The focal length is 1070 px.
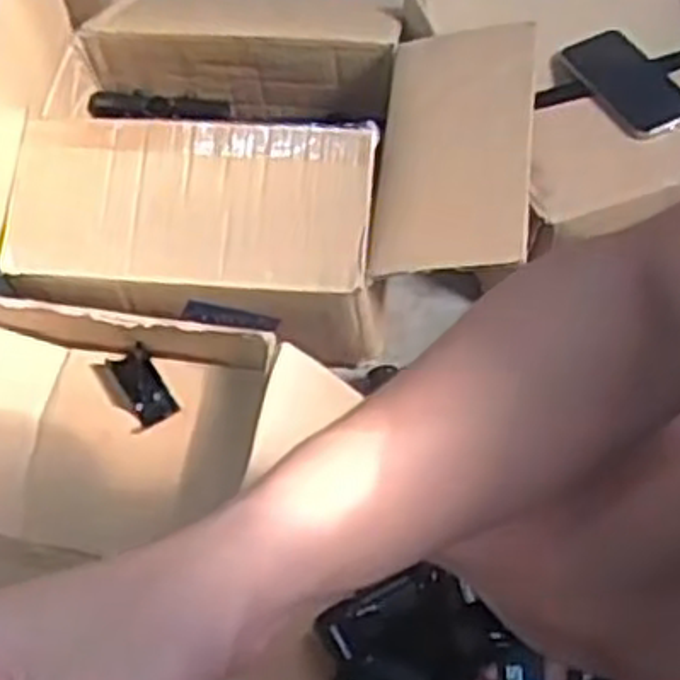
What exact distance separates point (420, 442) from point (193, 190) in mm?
554

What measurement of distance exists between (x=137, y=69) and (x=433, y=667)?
62.6cm

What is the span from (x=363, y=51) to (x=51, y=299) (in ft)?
1.21

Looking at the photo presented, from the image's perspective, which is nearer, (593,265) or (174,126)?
(593,265)

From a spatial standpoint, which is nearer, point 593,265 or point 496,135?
point 593,265

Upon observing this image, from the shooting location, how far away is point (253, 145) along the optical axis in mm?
911

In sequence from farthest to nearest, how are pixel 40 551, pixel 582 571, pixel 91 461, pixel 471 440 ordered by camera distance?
pixel 91 461 > pixel 40 551 > pixel 582 571 > pixel 471 440

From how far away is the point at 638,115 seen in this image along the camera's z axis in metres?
0.95

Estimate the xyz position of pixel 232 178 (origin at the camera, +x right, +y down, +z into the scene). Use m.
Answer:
(-0.087, -0.133, 0.889)

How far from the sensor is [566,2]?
3.510ft

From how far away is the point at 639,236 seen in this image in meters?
0.45

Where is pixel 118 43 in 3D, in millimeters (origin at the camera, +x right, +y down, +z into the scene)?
(-207, -280, 1034)

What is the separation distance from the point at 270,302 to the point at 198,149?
5.70 inches

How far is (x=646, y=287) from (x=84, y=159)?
610mm

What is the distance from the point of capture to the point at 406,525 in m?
0.39

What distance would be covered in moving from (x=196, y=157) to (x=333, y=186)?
0.12 metres

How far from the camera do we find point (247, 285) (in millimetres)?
885

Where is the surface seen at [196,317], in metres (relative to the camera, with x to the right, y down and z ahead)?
(-0.117, -0.018, 0.898)

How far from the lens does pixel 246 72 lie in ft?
3.46

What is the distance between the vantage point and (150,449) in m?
0.87

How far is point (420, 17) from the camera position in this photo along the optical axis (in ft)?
3.40

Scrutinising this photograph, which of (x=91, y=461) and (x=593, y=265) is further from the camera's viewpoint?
(x=91, y=461)

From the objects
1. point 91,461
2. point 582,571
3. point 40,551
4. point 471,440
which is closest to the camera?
point 471,440
